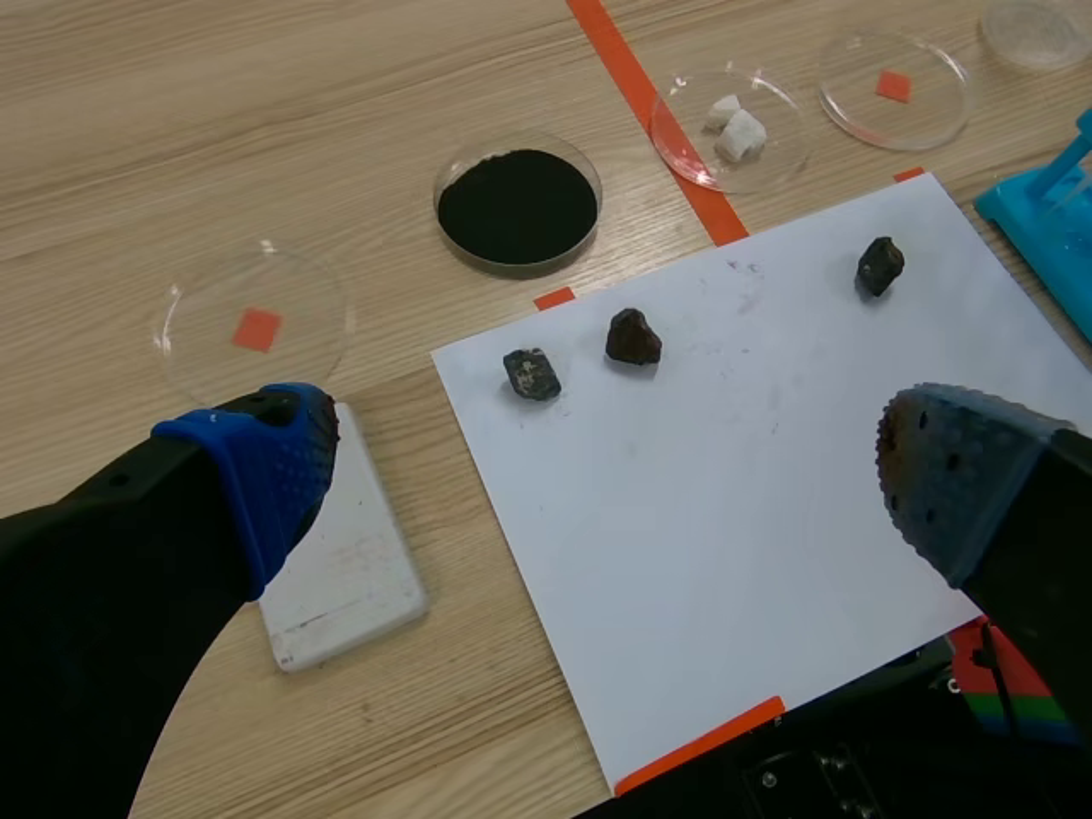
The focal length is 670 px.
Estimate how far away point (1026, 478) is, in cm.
7.7
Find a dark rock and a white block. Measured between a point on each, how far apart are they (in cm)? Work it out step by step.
Dark rock: at (533, 376), depth ≈ 30.2 cm
White block: at (741, 140), depth ≈ 36.8 cm
Offset in the image plane ≈ 17.6 cm
Depth offset = 36.8 − 30.2 = 6.6 cm
Distance = √(offset in the image plane² + depth offset²) = √(17.6² + 6.6²) = 18.8 cm
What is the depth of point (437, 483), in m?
0.302
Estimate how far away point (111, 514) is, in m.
0.068
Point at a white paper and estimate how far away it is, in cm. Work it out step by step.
Position in the image: (714, 562)
Opposite edges: (711, 251), (883, 662)
Apparent size = √((883 − 711)² + (662 − 251)²) = 446 px
Physical size ≈ 21.1 cm
Distance = focal length × physical size / apparent size = 670 × 21.1 / 446 = 31.7 cm
